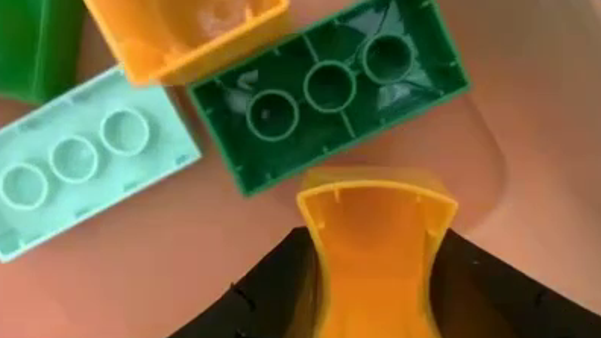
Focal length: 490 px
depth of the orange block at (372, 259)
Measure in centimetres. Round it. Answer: 10 cm
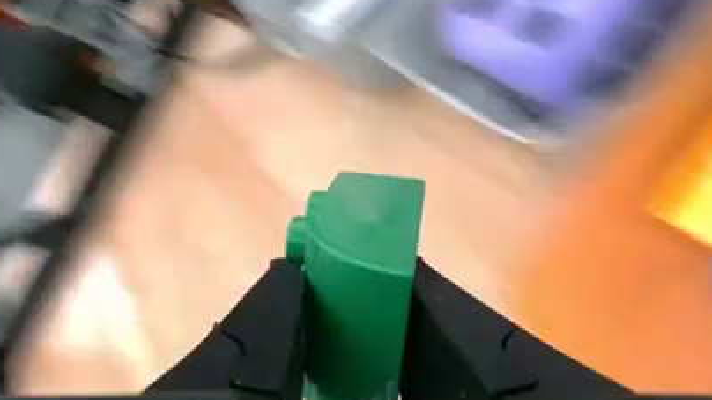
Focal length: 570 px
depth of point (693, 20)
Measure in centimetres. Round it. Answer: 23 cm
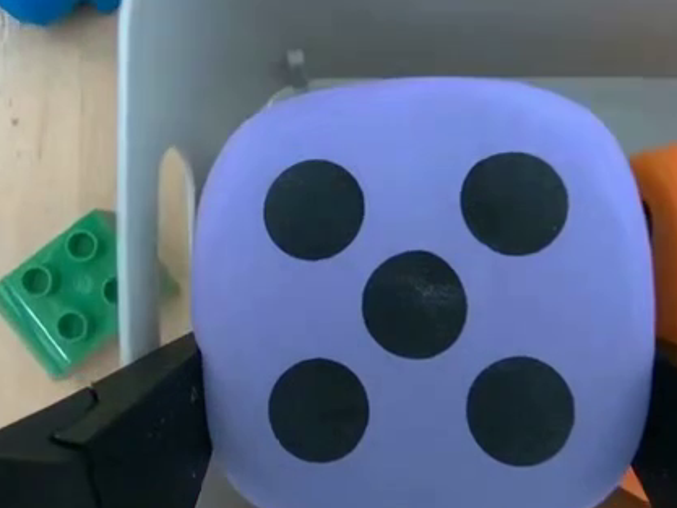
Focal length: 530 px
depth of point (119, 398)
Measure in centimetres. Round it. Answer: 7 cm
